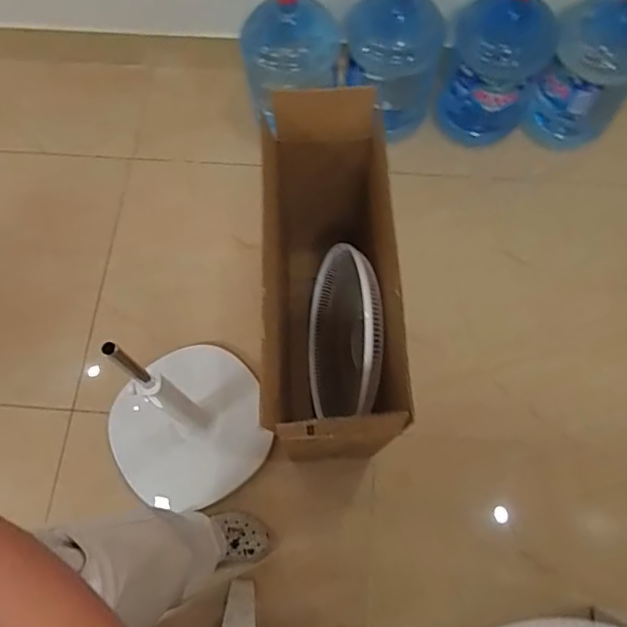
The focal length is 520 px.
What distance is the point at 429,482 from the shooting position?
4.594 ft

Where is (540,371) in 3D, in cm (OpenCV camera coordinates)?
(60.4, 15.4, 139.0)

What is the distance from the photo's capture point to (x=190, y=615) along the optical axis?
1.18 metres

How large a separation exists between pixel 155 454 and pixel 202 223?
744 mm

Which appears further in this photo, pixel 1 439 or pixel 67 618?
pixel 1 439

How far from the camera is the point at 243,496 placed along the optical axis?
1304mm

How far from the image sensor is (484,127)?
1.58 m

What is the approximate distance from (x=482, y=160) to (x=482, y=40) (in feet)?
1.14

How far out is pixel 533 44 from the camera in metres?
1.30

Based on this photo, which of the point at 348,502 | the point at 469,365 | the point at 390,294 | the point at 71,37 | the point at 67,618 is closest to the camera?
the point at 67,618

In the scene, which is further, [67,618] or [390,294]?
[390,294]

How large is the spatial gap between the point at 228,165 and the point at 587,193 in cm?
107.3

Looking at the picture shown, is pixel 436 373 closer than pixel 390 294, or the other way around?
pixel 390 294

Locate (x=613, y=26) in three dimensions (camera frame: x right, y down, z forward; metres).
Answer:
(0.715, -0.684, 1.245)

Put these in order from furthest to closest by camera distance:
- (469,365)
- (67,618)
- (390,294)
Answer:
(469,365), (390,294), (67,618)

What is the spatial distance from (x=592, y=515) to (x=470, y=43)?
4.223 ft

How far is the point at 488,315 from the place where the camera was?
4.890 ft

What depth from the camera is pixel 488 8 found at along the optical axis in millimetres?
1329

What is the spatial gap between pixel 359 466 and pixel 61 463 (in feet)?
2.48

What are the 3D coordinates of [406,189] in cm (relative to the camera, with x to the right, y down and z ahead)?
(28.5, -37.9, 159.3)

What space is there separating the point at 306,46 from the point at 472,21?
43.8cm

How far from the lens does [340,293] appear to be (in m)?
1.31

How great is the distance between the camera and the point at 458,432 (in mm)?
1385
